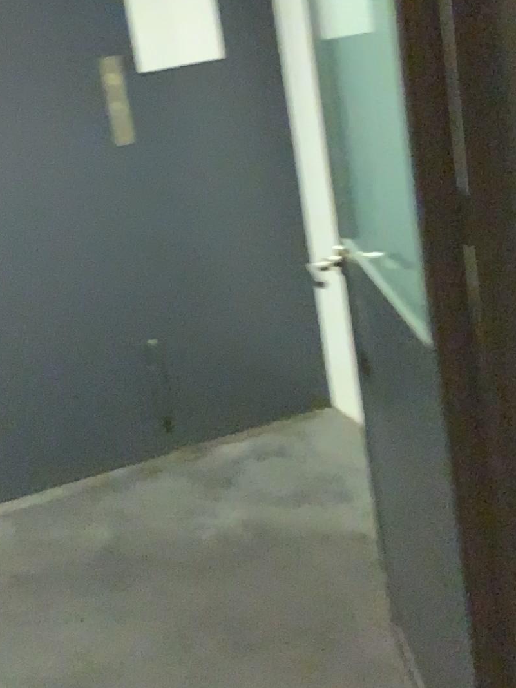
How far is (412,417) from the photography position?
1734 millimetres

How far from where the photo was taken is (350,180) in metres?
3.71

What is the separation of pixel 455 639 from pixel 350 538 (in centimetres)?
116

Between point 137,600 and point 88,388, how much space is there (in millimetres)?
1004

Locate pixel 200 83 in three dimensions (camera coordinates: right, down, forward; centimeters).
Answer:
(-20, -91, 356)

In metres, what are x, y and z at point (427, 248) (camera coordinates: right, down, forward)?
(0.23, -0.13, 1.44)

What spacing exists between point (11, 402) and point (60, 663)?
3.84ft

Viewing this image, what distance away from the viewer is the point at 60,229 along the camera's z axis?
3522 mm

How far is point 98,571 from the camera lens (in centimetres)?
311

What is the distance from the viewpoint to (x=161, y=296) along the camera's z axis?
372cm

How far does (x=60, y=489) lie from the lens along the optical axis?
3696 mm

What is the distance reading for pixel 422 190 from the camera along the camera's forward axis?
1.39m

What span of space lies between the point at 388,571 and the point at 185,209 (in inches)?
75.3

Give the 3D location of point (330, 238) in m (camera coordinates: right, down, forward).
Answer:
(0.26, -0.39, 3.76)

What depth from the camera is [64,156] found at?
11.4ft

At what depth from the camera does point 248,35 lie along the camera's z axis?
358 centimetres
